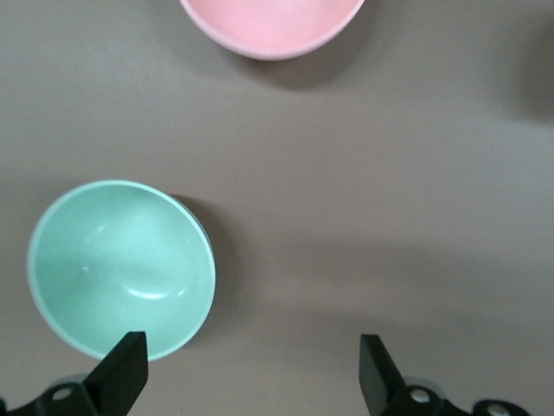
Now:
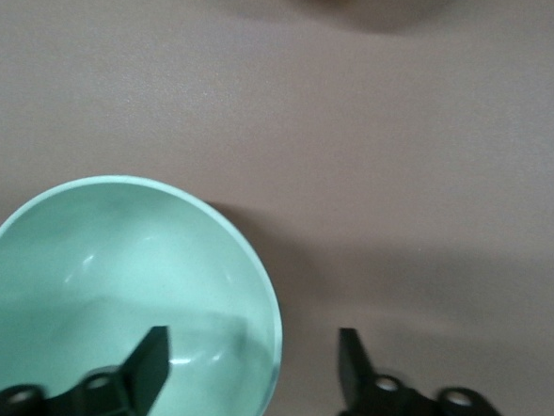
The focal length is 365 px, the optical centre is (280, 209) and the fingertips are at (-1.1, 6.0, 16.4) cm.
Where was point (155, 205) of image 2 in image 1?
[144, 197]
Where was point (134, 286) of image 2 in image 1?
[129, 248]
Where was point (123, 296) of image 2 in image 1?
[122, 253]
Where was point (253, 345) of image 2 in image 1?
[201, 287]
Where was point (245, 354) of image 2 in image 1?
[196, 292]
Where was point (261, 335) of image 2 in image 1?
[205, 282]
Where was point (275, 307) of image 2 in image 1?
[212, 267]
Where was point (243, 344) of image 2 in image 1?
[195, 286]
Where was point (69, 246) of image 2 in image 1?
[88, 221]
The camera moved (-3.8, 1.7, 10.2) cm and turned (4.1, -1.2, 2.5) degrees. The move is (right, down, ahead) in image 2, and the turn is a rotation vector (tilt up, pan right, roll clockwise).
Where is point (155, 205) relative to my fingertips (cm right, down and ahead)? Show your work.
Match in image 1: (144, 197)
Lens distortion: small, but the point shifts too little to triangulate reliably
Estimated depth: about 17.9 cm
Right of the camera = (x - centre x) * depth / focal length = (155 - 280) * 17.9 / 365 = -6.1 cm
Down from the camera = (y - centre y) * depth / focal length = (205 - 209) * 17.9 / 365 = -0.2 cm
From the fingertips = (right, down, depth) - fingertips = (-6.1, -0.2, 17.9) - (-1.1, 6.0, 16.4) = (-5.0, -6.2, 1.5) cm
Between the fingers? no
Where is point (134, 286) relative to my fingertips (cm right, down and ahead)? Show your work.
Match in image 1: (129, 248)
Lens distortion: small
Without the rotation = (129, 248) rotated by (-4.1, 1.2, -2.5) degrees = (139, 281)
Shift in x = 139 - 134 = 5 px, too small to triangulate
Estimated depth: about 19.6 cm
Right of the camera = (x - centre x) * depth / focal length = (134 - 280) * 19.6 / 365 = -7.8 cm
Down from the camera = (y - centre y) * depth / focal length = (286 - 209) * 19.6 / 365 = 4.1 cm
From the fingertips = (right, down, depth) - fingertips = (-7.8, 4.1, 19.6) - (-1.1, 6.0, 16.4) = (-6.7, -1.9, 3.2) cm
Between the fingers? no
